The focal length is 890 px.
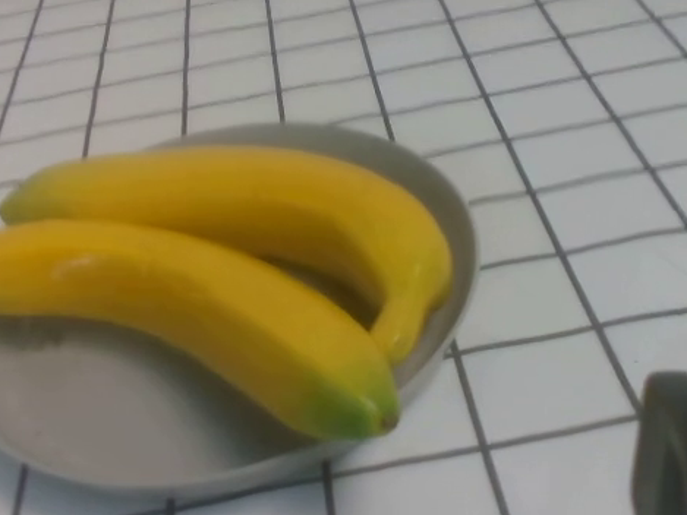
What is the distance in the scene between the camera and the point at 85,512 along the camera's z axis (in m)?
0.276

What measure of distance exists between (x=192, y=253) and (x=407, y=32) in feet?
0.770

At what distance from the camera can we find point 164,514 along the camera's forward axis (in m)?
0.271

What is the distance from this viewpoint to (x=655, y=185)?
0.348 metres

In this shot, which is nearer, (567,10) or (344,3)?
(567,10)

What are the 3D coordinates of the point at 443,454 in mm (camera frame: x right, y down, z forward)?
(30, 60, 269)

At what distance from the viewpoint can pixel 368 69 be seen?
45.6 cm

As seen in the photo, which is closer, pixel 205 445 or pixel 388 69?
pixel 205 445

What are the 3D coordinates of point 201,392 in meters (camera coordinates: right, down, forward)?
(-0.048, 0.046, 0.304)

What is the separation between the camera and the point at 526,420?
273mm

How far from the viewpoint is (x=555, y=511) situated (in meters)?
0.248

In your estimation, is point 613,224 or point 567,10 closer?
point 613,224

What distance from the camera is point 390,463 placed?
0.886 ft

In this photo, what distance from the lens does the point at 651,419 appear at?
4.50 inches

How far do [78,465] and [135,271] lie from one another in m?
0.064

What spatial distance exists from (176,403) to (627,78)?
0.253 m

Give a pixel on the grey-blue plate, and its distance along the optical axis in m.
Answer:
(97,406), 0.308 m

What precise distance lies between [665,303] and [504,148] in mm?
113
